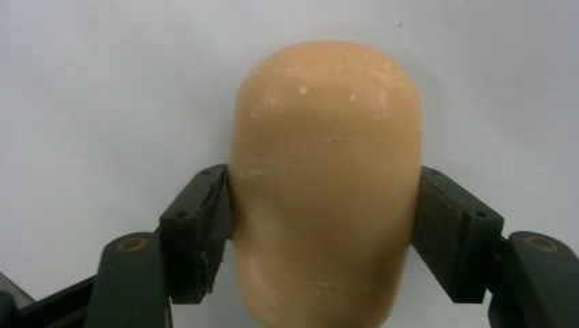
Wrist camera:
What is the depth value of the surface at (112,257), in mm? Approximately 61 millimetres.
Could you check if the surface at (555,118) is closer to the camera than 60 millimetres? no
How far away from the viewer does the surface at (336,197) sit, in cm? Roughly 8.1 centimetres.
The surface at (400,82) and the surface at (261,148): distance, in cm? It comes to 4.2 centimetres.
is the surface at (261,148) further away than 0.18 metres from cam no
